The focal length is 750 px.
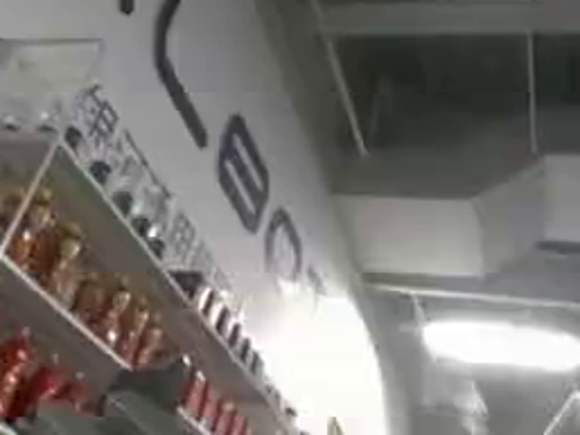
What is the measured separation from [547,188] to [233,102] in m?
2.916

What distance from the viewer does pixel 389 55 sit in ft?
18.080

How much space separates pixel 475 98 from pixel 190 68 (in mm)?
2987

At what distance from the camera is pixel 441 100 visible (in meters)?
5.839

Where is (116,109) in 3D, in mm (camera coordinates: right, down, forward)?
(-653, -408, 2813)

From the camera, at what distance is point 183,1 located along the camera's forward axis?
3.243 m

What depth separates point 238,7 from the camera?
3802mm

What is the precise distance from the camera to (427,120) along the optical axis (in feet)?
19.051

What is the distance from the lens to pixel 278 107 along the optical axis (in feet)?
14.566

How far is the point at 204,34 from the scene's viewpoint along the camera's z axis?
345.9cm

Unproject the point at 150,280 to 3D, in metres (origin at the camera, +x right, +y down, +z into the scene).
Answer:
(-0.430, 0.193, 2.315)

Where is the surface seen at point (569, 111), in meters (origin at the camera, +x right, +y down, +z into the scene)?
(2.043, -0.774, 5.398)

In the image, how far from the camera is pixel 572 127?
17.444 feet

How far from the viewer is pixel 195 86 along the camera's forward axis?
3420mm
